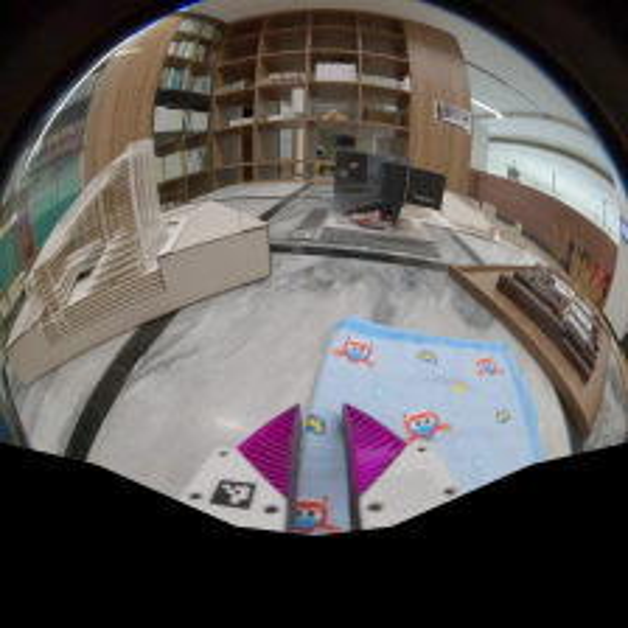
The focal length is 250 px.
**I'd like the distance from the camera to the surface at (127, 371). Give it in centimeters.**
22.0 centimeters.

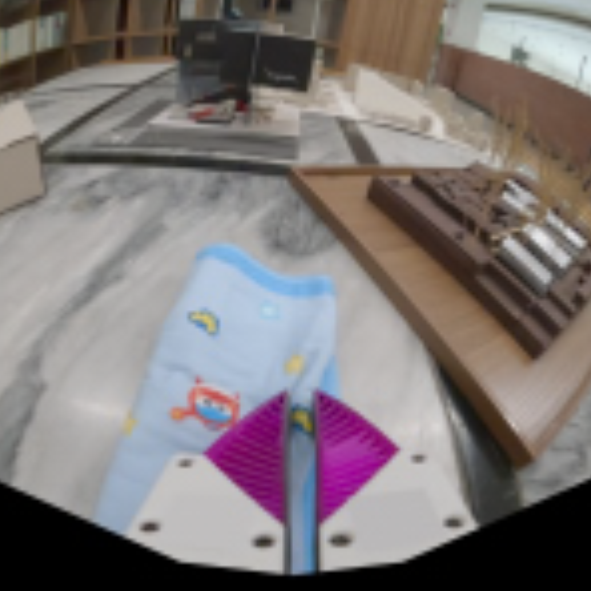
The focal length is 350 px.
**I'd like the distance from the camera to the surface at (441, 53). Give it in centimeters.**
496.1 centimeters.

